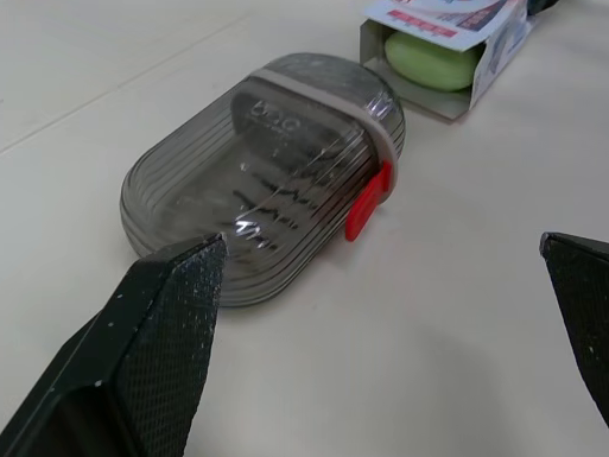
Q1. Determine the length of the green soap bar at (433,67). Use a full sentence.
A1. The true length of the green soap bar at (433,67), not its pixel size, is 4.6 centimetres.

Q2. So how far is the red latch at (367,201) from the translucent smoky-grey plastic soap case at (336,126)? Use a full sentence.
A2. The Euclidean distance from the red latch at (367,201) to the translucent smoky-grey plastic soap case at (336,126) measures 2.8 centimetres.

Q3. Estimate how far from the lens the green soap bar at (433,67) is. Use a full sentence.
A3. Relative to the camera, the green soap bar at (433,67) sits at a depth of 23.2 centimetres.

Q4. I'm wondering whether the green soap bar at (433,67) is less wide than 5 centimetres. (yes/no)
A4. yes

